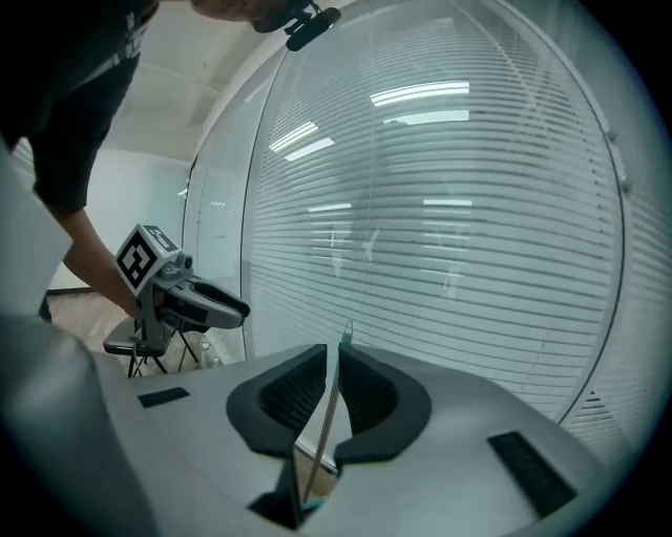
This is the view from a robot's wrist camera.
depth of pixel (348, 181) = 0.35 meters
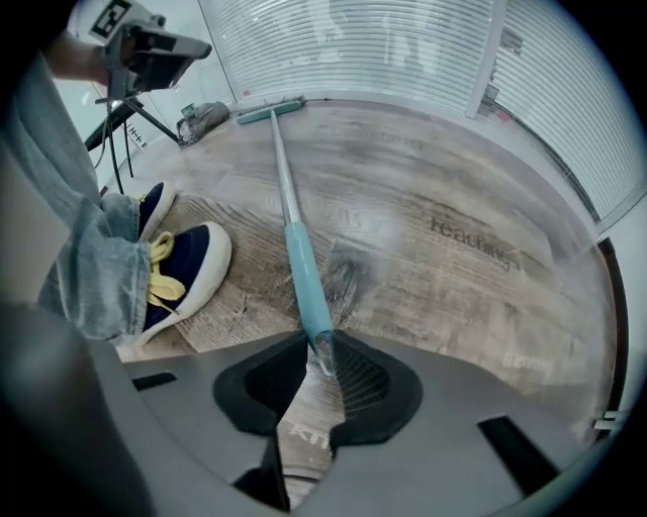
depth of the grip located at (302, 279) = 0.14 meters
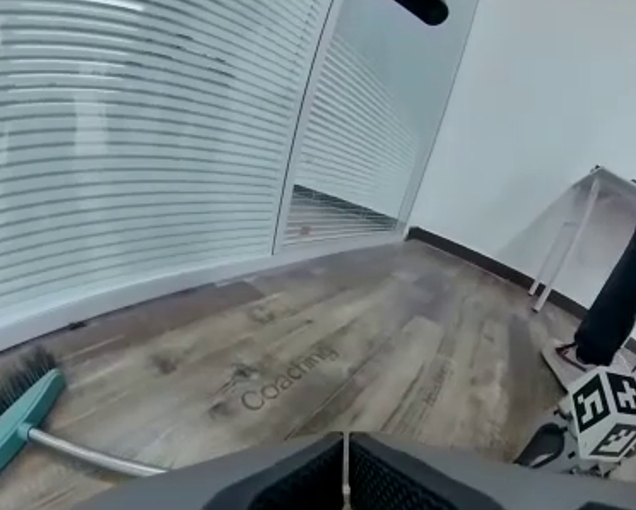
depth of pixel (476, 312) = 0.85 meters
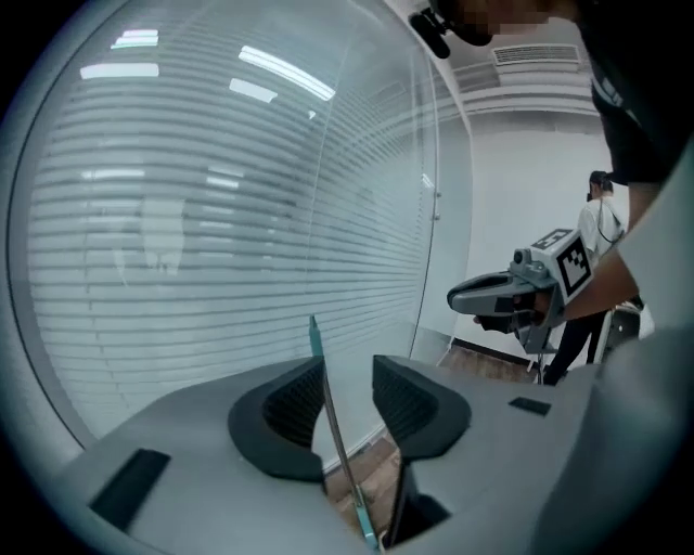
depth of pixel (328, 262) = 0.34 meters
